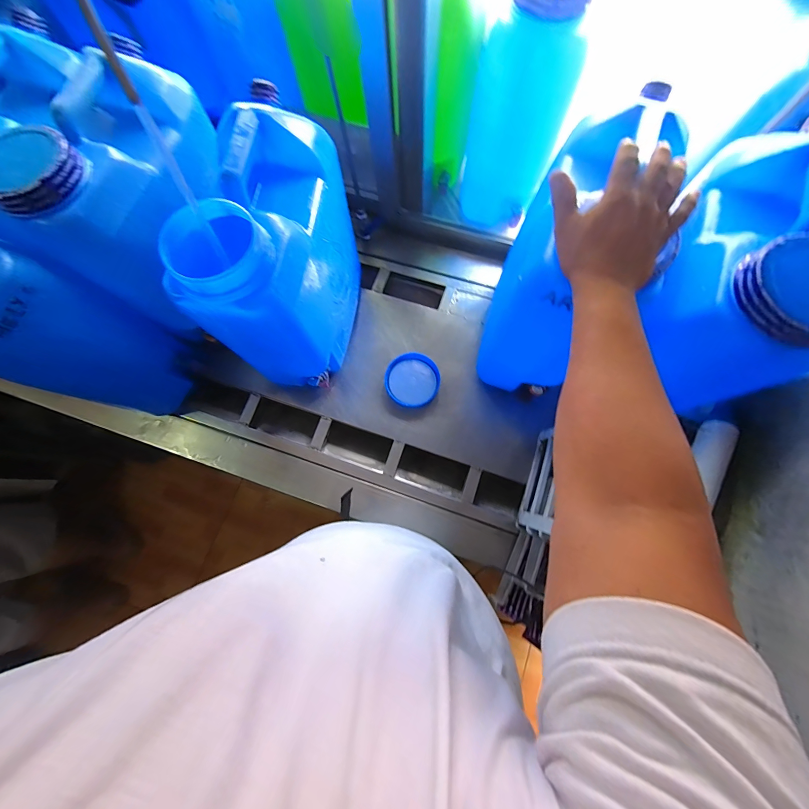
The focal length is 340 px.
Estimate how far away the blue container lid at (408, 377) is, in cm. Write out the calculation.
Endpoints: (383, 380), (440, 380)
Real size: about 12.8 cm
Size in pixels = 440 - 383 = 57 px
Depth = focal length * real size / size in pixels = 340 * 12.8 / 57 = 76.4 cm
